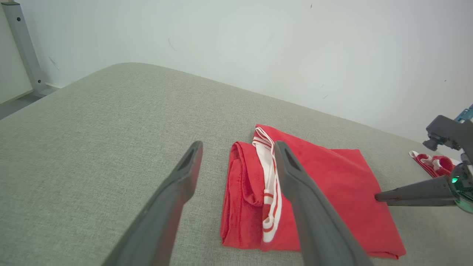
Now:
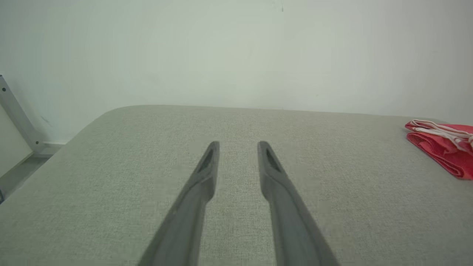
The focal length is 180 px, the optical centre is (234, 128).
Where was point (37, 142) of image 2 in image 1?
[39, 80]
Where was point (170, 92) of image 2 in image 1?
[183, 62]
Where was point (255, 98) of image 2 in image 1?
[264, 86]
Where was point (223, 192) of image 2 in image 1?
[224, 152]
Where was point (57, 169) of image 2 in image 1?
[65, 99]
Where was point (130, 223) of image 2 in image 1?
[132, 158]
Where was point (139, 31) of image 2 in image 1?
out of view
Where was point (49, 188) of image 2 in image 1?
[55, 113]
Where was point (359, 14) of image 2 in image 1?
[383, 28]
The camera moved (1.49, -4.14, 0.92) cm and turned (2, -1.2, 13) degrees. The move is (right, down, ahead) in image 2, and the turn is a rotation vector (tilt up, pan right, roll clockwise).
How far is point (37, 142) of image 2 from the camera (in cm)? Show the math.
Match in image 1: (39, 80)
Lens distortion: too large to triangulate
Estimated depth ≈ 65.8 cm
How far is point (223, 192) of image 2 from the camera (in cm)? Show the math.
Match in image 1: (224, 152)
Lens distortion: small
Without the rotation = (224, 152) rotated by (-2, 1.2, -13) degrees = (234, 160)
Parallax in y = 160 − 192 = -32 px
Pixels from centre = 160 − 128 = 32 px
Depth = (focal length × move down − pixels from centre × move ahead) ÷ parallax = (180 × (-4.14) − 32 × 0.92) ÷ (-32) = (-745.2 − 29.44) ÷ (-32) = -774.64 ÷ (-32) = 24.2 cm
